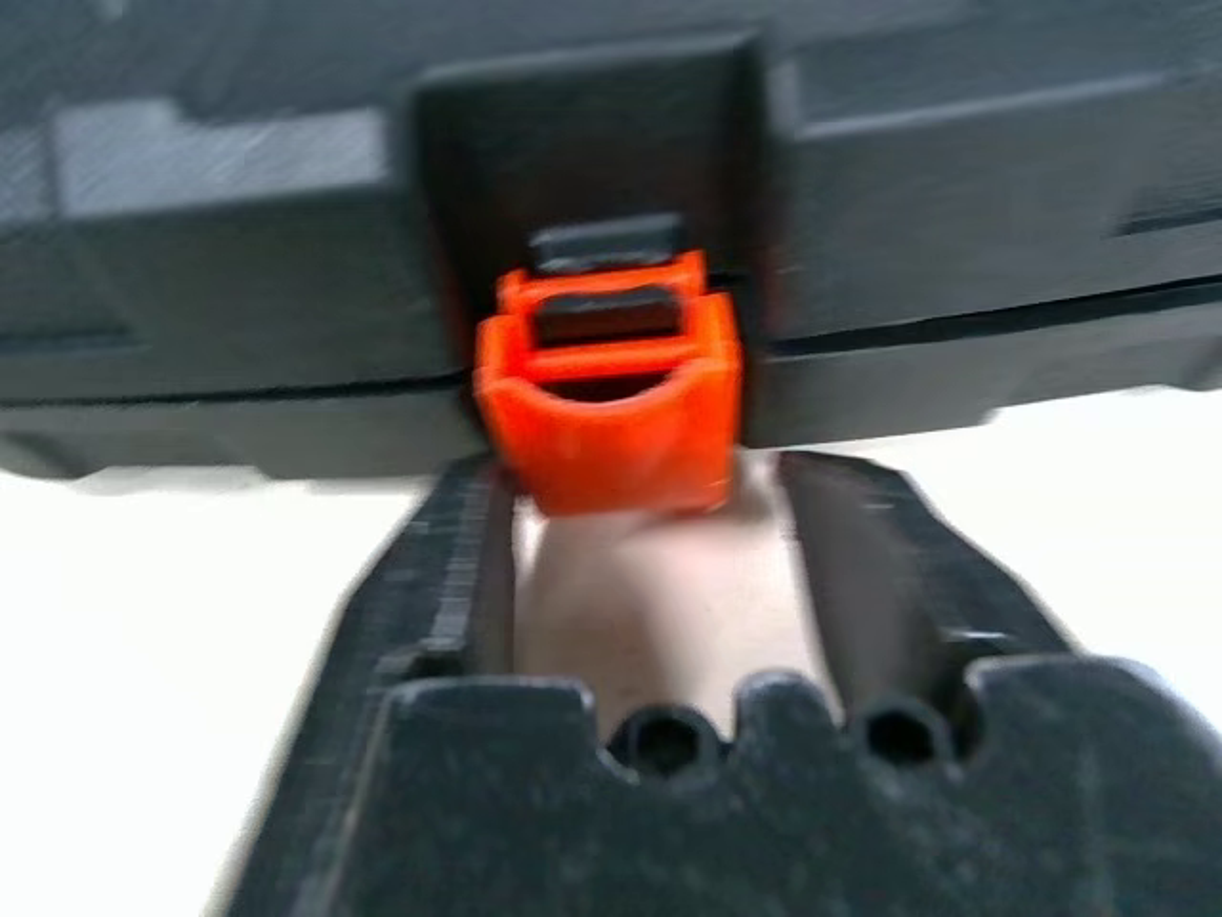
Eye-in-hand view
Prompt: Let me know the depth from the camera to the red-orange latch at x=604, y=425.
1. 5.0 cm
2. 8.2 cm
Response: 2. 8.2 cm

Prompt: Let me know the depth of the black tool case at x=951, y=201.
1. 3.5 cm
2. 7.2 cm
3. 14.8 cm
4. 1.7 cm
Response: 2. 7.2 cm

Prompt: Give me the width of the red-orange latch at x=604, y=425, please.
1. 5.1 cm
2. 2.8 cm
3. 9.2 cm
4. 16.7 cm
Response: 2. 2.8 cm

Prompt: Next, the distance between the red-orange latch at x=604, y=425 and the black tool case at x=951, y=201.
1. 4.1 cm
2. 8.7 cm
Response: 1. 4.1 cm

